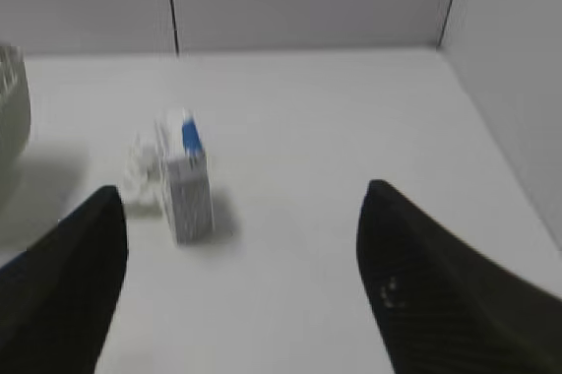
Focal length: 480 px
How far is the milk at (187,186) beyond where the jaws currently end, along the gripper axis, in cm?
25.5 centimeters
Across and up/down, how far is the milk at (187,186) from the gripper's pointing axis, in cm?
left by 4.5 centimeters; down by 14.7 centimeters
